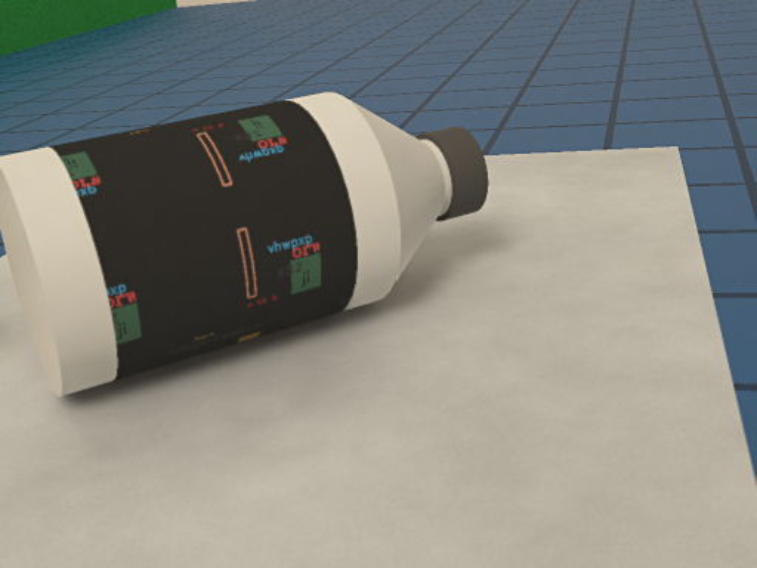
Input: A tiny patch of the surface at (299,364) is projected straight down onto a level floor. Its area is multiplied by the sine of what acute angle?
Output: Around 90°
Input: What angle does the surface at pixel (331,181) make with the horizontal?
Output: Around 64°
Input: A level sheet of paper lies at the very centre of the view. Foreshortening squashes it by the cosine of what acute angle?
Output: Around 69°
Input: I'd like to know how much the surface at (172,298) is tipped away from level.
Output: Around 83°
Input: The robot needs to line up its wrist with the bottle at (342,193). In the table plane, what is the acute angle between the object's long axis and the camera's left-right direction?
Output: Around 29°
